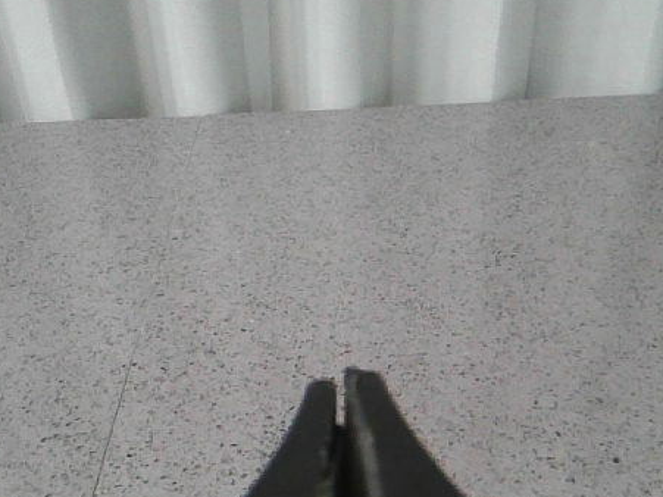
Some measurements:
Operator: Can you tell how far the spot at pixel (x=477, y=318) is from the camera? Use a full sentence.
Robot: The distance between the camera and the spot at pixel (x=477, y=318) comes out to 42cm.
Operator: I'd like to know the distance between the spot at pixel (x=590, y=181) and the spot at pixel (x=477, y=318). Use a full sentence.
Robot: From the spot at pixel (x=590, y=181) to the spot at pixel (x=477, y=318) it is 20cm.
Operator: In this picture, how far from the camera is the spot at pixel (x=216, y=234)? Use a full sentence.
Robot: Seen from the camera, the spot at pixel (x=216, y=234) lies at a depth of 51cm.
Operator: I need the actual distance from the spot at pixel (x=131, y=138) to the spot at pixel (x=216, y=153), not the on-screen one. Use a full sentence.
Robot: A string stretched from the spot at pixel (x=131, y=138) to the spot at pixel (x=216, y=153) would measure 8cm.
